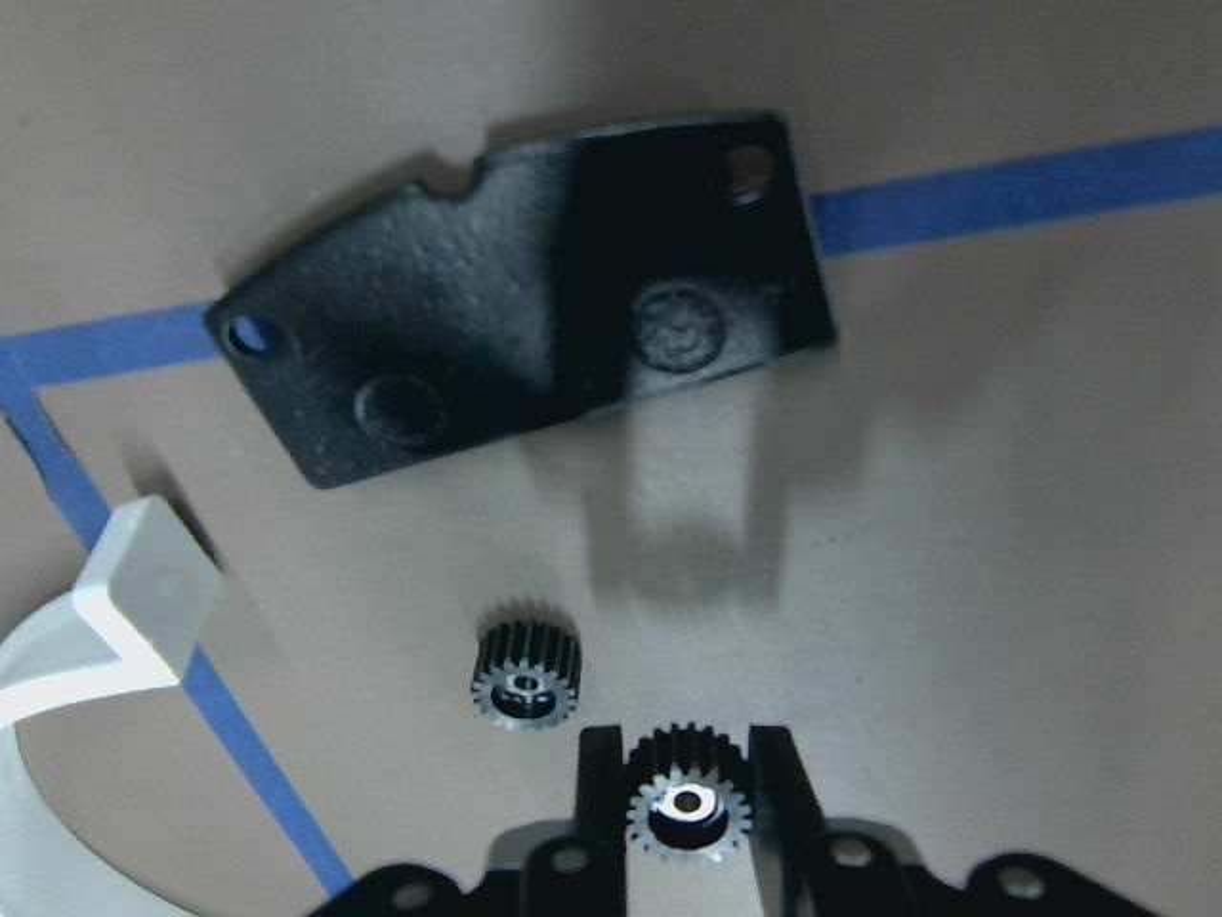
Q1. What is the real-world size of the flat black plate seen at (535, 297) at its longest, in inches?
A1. 3.4 inches

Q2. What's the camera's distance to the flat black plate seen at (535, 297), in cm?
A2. 12.6 centimeters

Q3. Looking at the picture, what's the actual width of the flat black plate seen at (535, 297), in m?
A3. 0.040 meters

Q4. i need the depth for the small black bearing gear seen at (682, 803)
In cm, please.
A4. 12.9 centimeters

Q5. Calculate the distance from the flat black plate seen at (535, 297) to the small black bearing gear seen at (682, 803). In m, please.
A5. 0.076 meters

